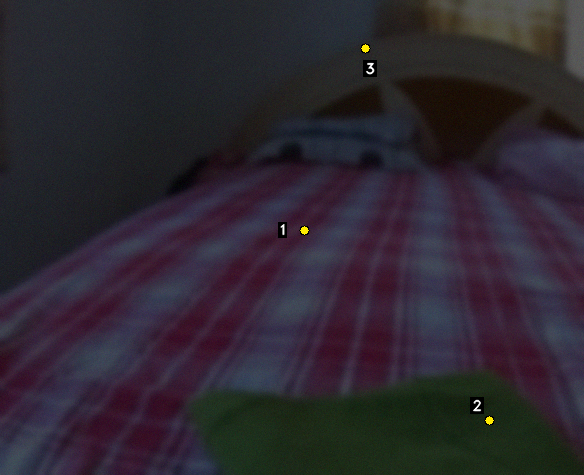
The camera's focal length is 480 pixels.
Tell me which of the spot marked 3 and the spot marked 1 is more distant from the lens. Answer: The spot marked 3
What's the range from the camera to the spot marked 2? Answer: 27.0 cm
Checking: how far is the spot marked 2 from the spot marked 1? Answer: 59.1 cm
